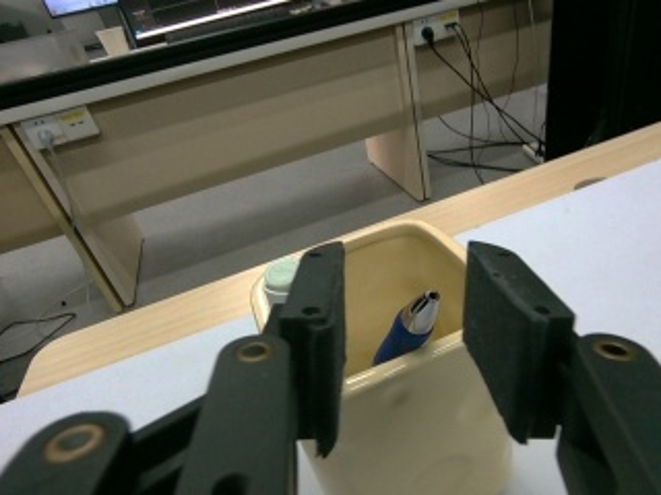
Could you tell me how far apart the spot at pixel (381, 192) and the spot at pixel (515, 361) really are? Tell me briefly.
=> About 1.942 meters apart.
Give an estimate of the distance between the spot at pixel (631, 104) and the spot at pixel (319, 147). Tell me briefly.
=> approx 0.978 meters
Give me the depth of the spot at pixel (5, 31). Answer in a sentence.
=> Its depth is about 4.458 meters.
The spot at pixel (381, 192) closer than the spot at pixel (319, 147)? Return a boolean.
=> False
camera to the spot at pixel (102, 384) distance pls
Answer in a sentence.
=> The depth is 0.331 meters.
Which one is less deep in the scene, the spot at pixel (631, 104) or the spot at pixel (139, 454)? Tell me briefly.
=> The spot at pixel (139, 454), by the look of it.
